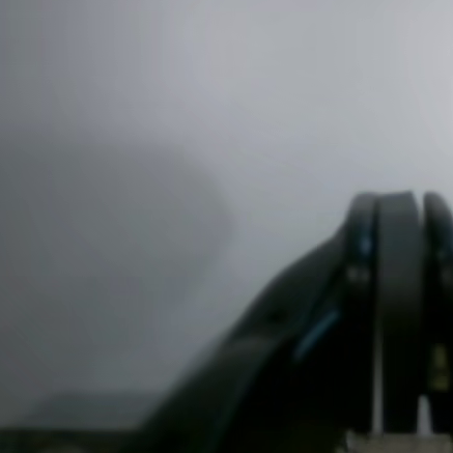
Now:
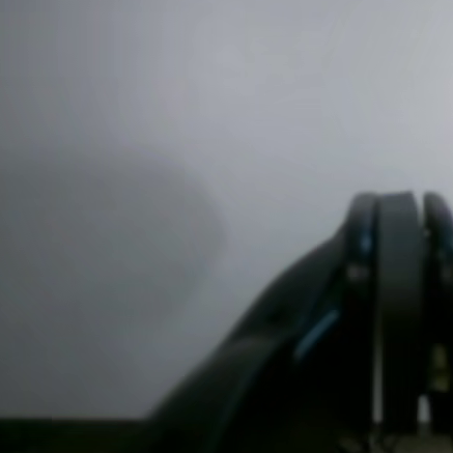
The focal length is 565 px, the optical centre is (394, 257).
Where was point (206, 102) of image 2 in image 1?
[69, 105]
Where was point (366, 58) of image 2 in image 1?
[234, 63]
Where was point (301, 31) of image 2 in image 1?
[167, 33]
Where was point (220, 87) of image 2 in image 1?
[83, 90]
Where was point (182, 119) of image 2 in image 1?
[44, 122]
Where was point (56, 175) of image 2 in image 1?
out of view
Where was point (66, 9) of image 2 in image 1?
out of view
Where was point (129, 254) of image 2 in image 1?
out of view
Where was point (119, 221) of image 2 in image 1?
out of view
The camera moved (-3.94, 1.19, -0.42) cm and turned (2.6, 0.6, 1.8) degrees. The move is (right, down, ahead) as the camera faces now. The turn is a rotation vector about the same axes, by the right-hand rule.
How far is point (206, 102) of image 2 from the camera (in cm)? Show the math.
In image 1: (69, 105)
Lens distortion: small
Corrected for the turn = (69, 105) rotated by (-2.6, -0.6, -1.8) degrees = (60, 142)
Parallax in x = 60 - 206 = -146 px
Pixels from centre = 60 - 394 = -334 px
Depth = (focal length * move right - pixels from centre * move ahead) / parallax = (565 * (-3.94) - (-334) * (-0.42)) / (-146) = (-2226.1 - 140.28) / (-146) = -2366.38 / (-146) = 16.2 cm
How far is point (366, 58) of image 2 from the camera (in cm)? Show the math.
In image 1: (234, 63)
Lens distortion: small
Corrected for the turn = (234, 63) rotated by (-2.6, -0.6, -1.8) degrees = (224, 96)
Parallax in x = 224 - 366 = -142 px
Pixels from centre = 224 - 394 = -170 px
Depth = (focal length * move right - pixels from centre * move ahead) / parallax = (565 * (-3.94) - (-170) * (-0.42)) / (-142) = (-2226.1 - 71.4) / (-142) = -2297.5 / (-142) = 16.2 cm
